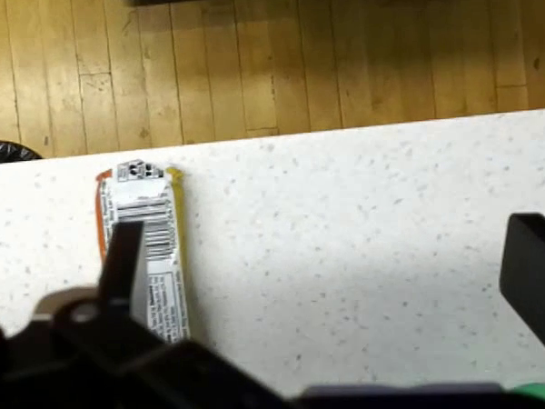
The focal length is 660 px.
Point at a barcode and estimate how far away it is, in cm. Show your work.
Position in the image: (160, 234)
Endpoints: (143, 200), (150, 259)
Size in the image = sqrt((150 - 143)^2 + (259 - 200)^2) = 59 px
True size ≈ 2.8 cm
Distance from the camera = focal length * true size / size in the image = 660 * 2.8 / 59 = 31.3 cm
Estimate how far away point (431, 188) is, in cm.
34.6
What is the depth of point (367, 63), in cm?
121.2
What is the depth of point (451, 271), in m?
0.347
